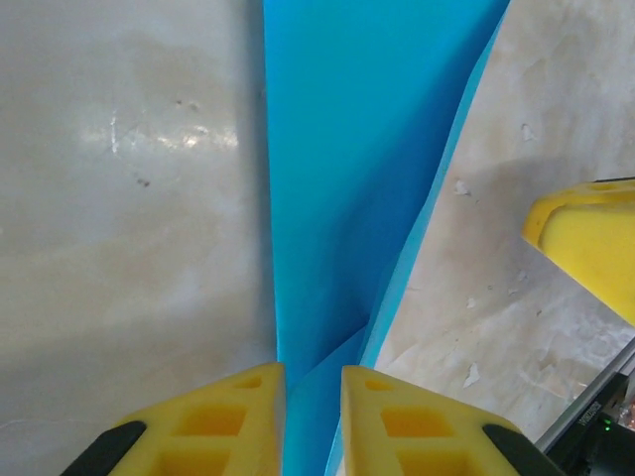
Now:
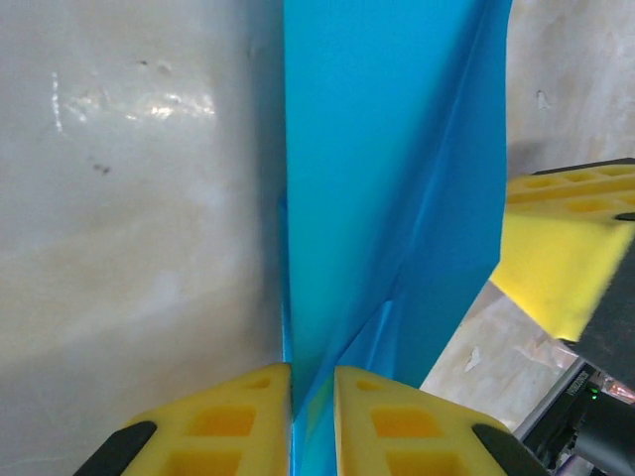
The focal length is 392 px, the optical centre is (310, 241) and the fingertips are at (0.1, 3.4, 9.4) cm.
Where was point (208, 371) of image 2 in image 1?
[221, 359]
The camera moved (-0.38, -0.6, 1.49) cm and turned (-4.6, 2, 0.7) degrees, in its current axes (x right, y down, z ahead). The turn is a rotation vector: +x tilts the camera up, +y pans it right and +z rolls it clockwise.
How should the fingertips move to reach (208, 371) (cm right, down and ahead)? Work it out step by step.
In image 1: (221, 359)
Lens distortion: small
With the camera's turn undone = (221, 359) rotated by (4.6, -2, -0.7) degrees = (210, 327)
Disparity in y = 327 - 371 = -44 px
Pixels from centre = 327 - 241 = 86 px
Depth = (focal length * move down - pixels from centre * move ahead) / disparity = (392 * (-0.6) - 86 * 1.49) / (-44) = (-235.2 - 128.14) / (-44) = -363.34 / (-44) = 8.3 cm
Right of the camera = (x - centre x) * depth / focal length = (208 - 310) * 8.3 / 392 = -2.2 cm
Down from the camera = (y - centre y) * depth / focal length = (371 - 241) * 8.3 / 392 = 2.8 cm
Offset = (right, down, depth) - fingertips = (-2.2, 2.8, 8.3) - (0.1, 3.4, 9.4) = (-2.3, -0.6, -1.1) cm
Would the fingertips close on that exact spot? maybe
